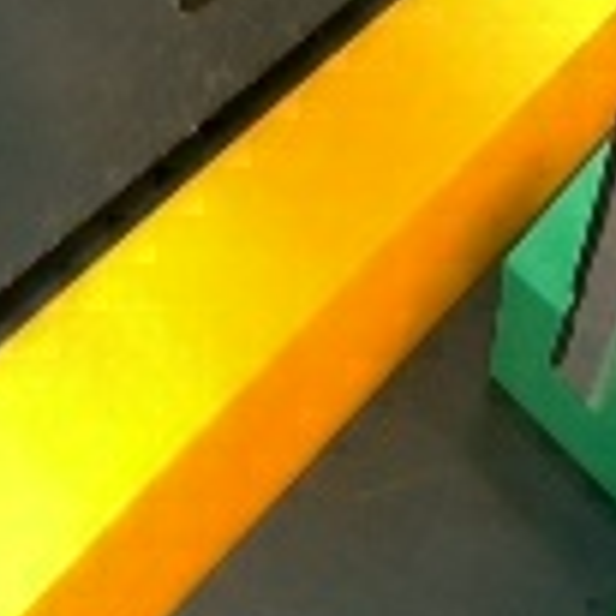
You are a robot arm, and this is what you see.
**Where along the depth axis is the spot at pixel (601, 577), counting from the camera (millimetres)? Format: JSON**
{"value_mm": 187}

**Can you tell how far the spot at pixel (439, 152) is from the camera (millimetres)? Format: JSON**
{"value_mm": 193}

**Quick sanity check: the spot at pixel (493, 499) more than 440 mm out from the camera? Format: JSON**
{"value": false}

**Determine whether the spot at pixel (547, 140) is located at a distance greater than 100 mm from the camera. Format: JSON**
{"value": true}

**I want to know how far the spot at pixel (481, 284) is from the camera. I need it in millimetres. Format: JSON**
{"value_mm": 224}

**What's the camera's distance to the spot at pixel (451, 427) (millimetres)? Format: JSON**
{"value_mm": 205}

**Compute the depth of the spot at pixel (601, 140) in camera coordinates. I need it in millimetres. Format: JSON**
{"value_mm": 244}

**Estimate, in the real 3D scene, the distance from the spot at pixel (493, 499) to the spot at pixel (439, 152). I need it in millimetres. Format: JSON**
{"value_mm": 56}

